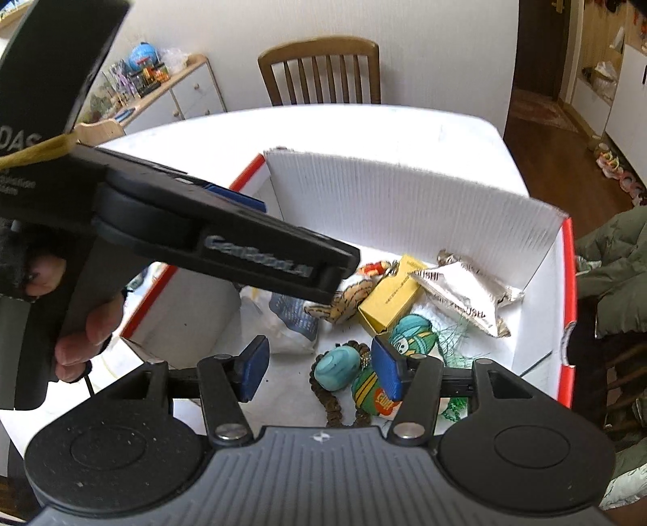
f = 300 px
Taking depth into account, the spot at column 125, row 268 and the wooden chair near column 324, row 73 are 115.3 cm apart.
Taking depth into account, the spot at column 281, row 409 and the yellow carton near column 390, row 293 are 13.3 cm apart.
Taking depth into account, the spot at column 98, row 362 and the dark blue pouch near column 295, row 318 are 27.0 cm apart.
Taking depth into account, the foil snack bag near column 469, row 289 and the spot at column 157, row 384 are 21.6 cm apart.
Taking depth into account, the spot at column 222, row 407 and the rabbit plush near column 348, row 300 are 18.1 cm apart.
Taking depth into account, the teal doll near column 413, row 330 and the spot at column 373, row 164 are 13.3 cm apart.
Looking through the camera, the rabbit plush near column 348, row 300 is about 23.9 cm away.
From the viewpoint of this photo, the dark blue pouch near column 295, row 318 is 23.7 cm away.
